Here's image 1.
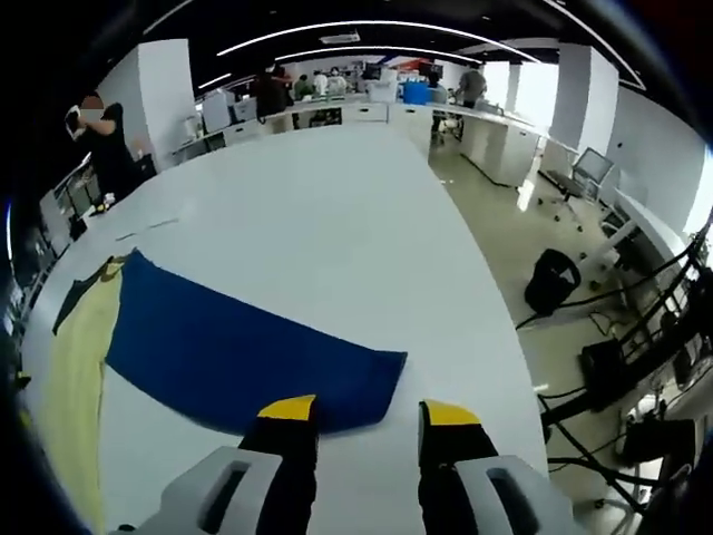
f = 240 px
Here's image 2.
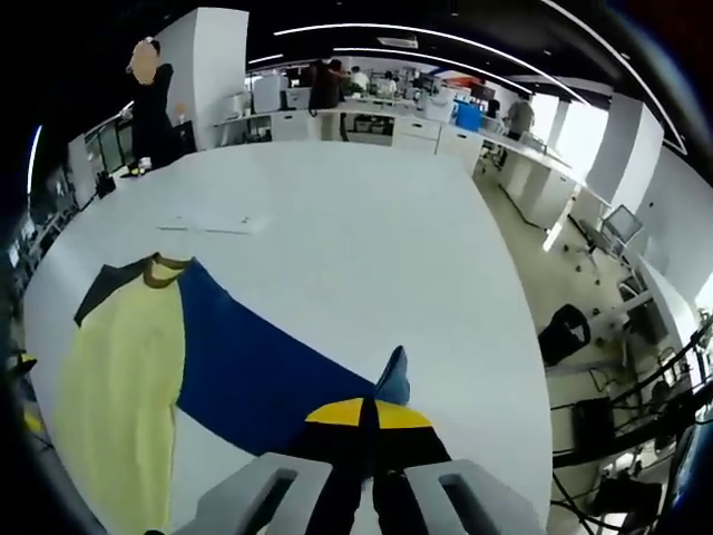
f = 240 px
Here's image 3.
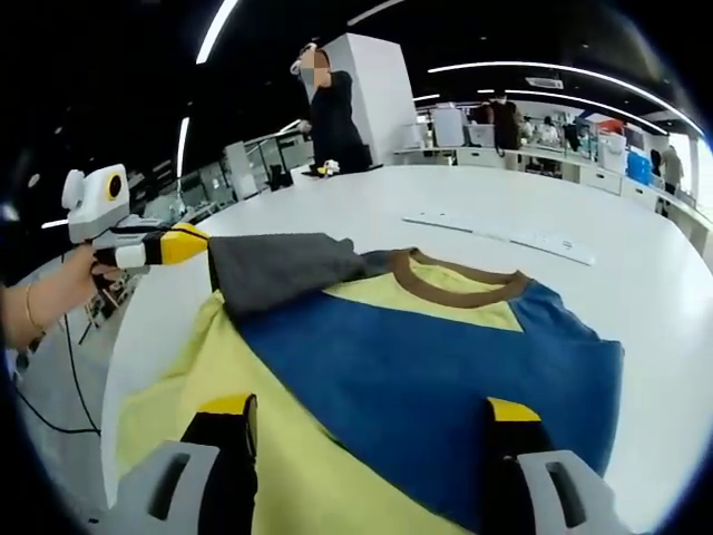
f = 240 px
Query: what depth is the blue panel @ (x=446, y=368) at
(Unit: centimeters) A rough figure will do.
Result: 14 centimetres
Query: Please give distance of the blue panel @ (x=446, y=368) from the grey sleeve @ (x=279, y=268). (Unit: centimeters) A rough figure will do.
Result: 17 centimetres
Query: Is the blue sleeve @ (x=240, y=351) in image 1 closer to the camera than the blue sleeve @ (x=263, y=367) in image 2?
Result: Yes
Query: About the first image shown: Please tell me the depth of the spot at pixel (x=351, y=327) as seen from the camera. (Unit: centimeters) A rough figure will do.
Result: 16 centimetres
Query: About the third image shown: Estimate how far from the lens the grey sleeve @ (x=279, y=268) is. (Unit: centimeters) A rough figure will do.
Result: 22 centimetres
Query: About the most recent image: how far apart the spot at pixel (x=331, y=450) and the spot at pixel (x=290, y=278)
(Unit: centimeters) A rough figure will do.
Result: 16 centimetres
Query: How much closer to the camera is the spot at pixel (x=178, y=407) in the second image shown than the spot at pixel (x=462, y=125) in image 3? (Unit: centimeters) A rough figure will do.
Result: 152 centimetres
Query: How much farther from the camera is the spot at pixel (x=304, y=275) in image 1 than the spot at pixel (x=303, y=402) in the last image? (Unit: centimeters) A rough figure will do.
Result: 6 centimetres
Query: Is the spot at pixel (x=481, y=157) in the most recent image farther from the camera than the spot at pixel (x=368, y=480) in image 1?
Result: Yes
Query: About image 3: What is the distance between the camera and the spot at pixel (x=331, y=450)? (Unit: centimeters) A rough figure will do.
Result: 11 centimetres
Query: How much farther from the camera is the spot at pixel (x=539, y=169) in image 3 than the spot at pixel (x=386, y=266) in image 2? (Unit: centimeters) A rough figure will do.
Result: 265 centimetres
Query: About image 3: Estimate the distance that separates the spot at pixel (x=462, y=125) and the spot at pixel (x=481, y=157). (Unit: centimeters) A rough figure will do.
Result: 39 centimetres
